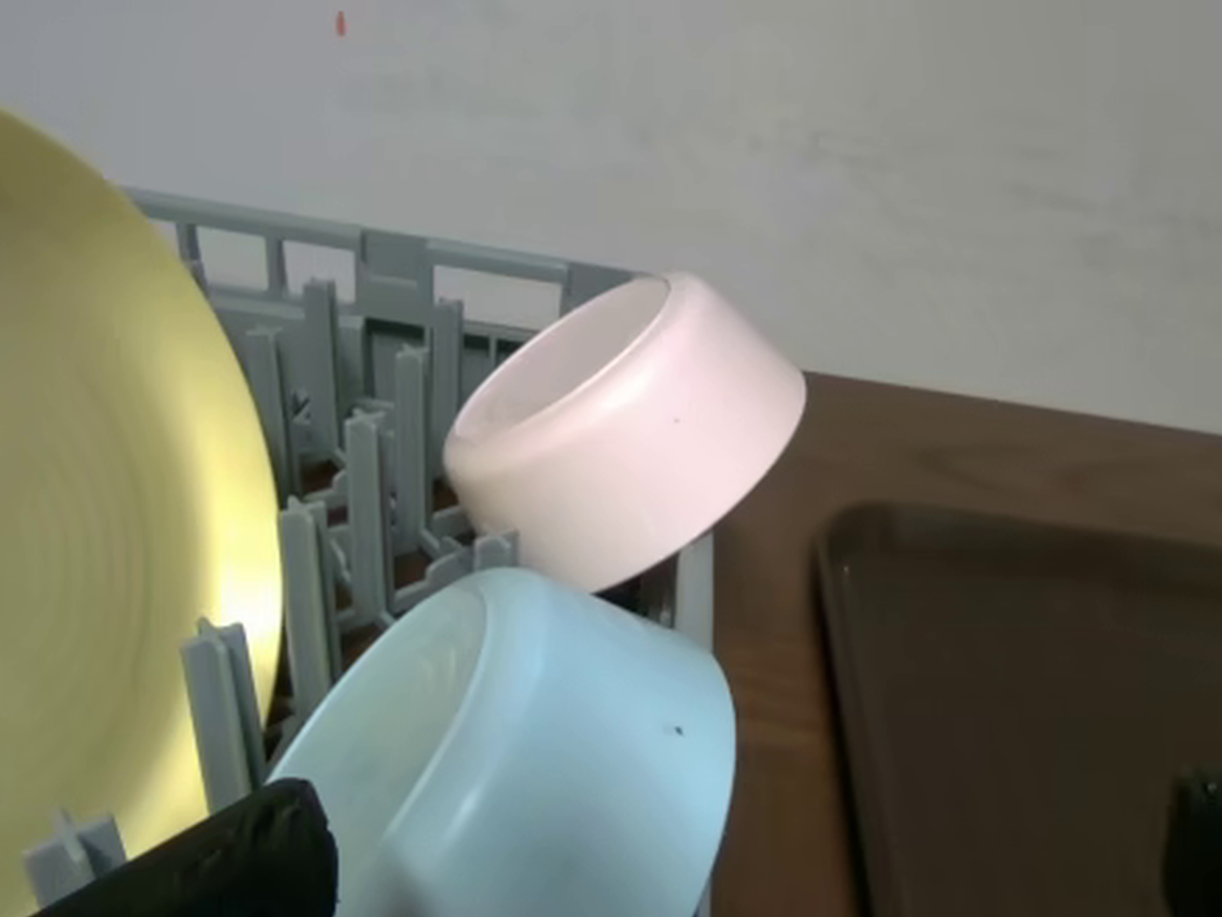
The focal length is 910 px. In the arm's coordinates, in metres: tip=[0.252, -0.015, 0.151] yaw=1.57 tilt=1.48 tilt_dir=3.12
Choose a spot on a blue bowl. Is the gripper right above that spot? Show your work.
Blue bowl: pixel (535, 784)
Spot straight below the gripper: below the image
Offset right in the image ≈ -0.024 m
Offset up in the image ≈ 0.040 m
Image right, in the arm's axes = (cos(yaw), sin(yaw)) = (cos(1.57), sin(1.57)) = (0.001, 1.000)
Image up, in the arm's axes = (-sin(yaw), cos(yaw)) = (-1.000, 0.001)
Move = offset right × image right + offset up × image up = -0.024 × (0.001, 1.000) + 0.040 × (-1.000, 0.001) = (-0.040, -0.024) m
Target = tip + move = (0.252, -0.015) + (-0.040, -0.024) = (0.212, -0.039) m
Length of the move = √((-0.040)² + (-0.024)²) = 0.047 m
Lined up (within 0.02 m)? 0.047 ≥ 0.02, so no
